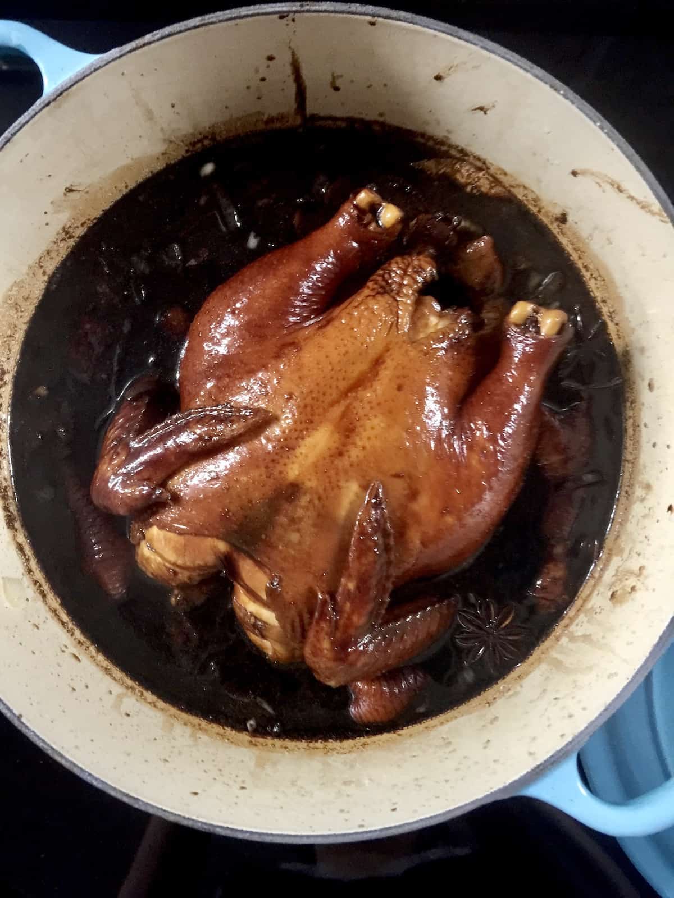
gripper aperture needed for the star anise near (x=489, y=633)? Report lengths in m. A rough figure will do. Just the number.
0.03

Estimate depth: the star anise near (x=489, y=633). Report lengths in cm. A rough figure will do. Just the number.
42

